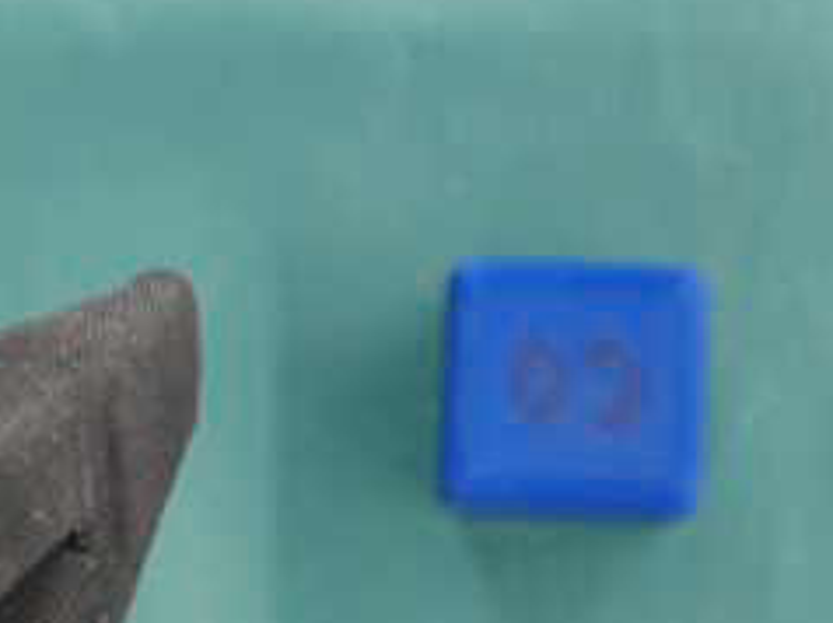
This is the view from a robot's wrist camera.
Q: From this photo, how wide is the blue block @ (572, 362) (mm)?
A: 38
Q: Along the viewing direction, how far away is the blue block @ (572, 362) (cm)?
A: 32
